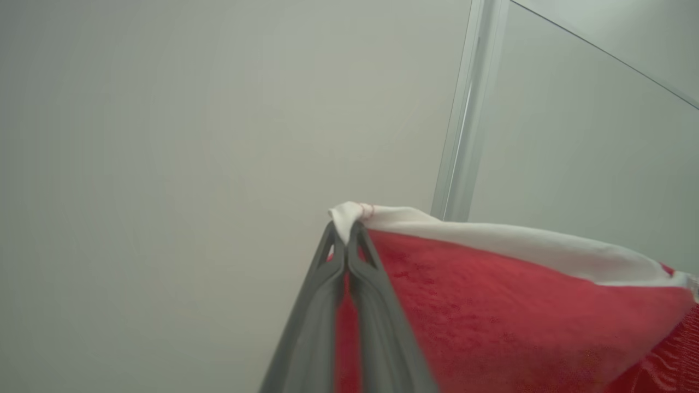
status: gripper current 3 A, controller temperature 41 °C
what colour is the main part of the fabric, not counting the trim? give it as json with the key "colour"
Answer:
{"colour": "red"}
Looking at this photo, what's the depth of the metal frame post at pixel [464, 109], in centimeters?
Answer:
46.5 cm.
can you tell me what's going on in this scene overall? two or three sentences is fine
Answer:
a two-fingered gripper is pinching the edge of a soft piece of fabric, which hangs down and stretches off to the right. behind it are plain, pale panels with a metal frame post between them. not much else is in view.
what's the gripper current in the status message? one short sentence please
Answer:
the gripper current is 3 A.
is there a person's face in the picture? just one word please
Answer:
no
